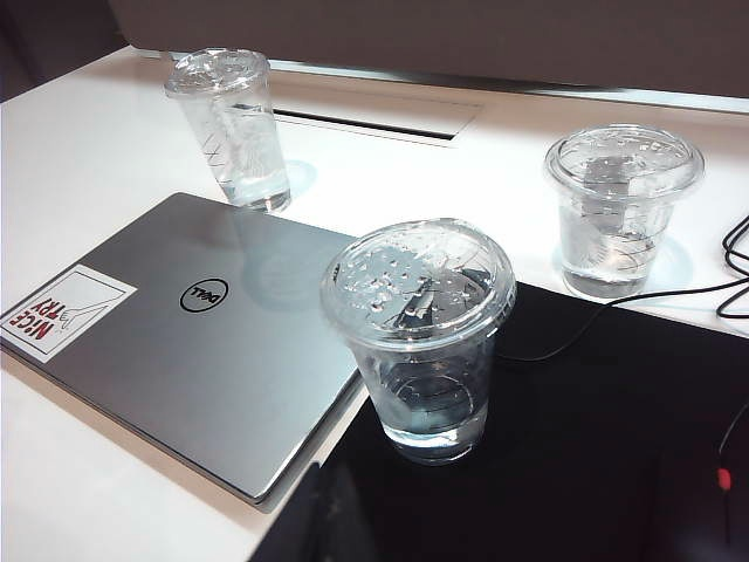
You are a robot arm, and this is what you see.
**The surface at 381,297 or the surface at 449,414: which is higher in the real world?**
The surface at 381,297

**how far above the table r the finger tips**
Around 0.206 metres

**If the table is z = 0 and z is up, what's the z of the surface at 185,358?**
Around 0.018 metres

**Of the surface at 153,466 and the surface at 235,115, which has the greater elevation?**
The surface at 235,115

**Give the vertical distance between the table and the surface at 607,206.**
Around 0.090 metres

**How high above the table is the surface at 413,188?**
Around 0.000 metres

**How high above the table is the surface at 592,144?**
Around 0.105 metres

